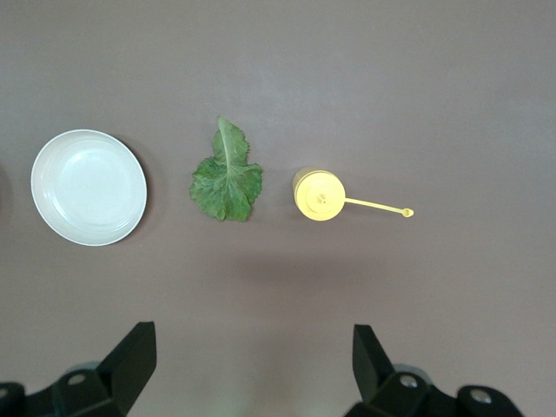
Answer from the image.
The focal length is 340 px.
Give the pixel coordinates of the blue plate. can't see any blue plate
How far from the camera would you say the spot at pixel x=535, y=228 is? approx. 58.7 centimetres
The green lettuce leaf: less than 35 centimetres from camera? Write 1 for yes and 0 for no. 0
